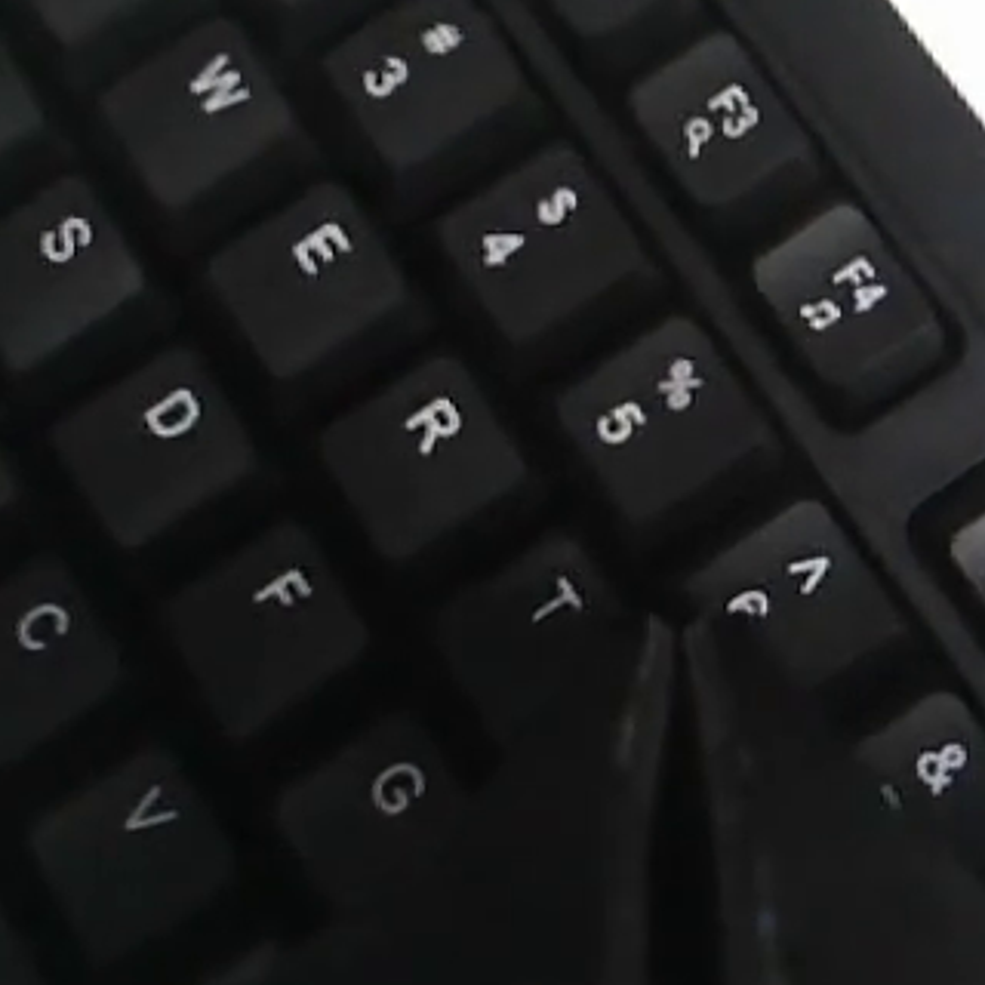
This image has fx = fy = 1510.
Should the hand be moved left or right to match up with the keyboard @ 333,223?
left
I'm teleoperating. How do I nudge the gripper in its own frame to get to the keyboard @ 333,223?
1.2 inches left / 1.5 inches up / 1.2 inches forward
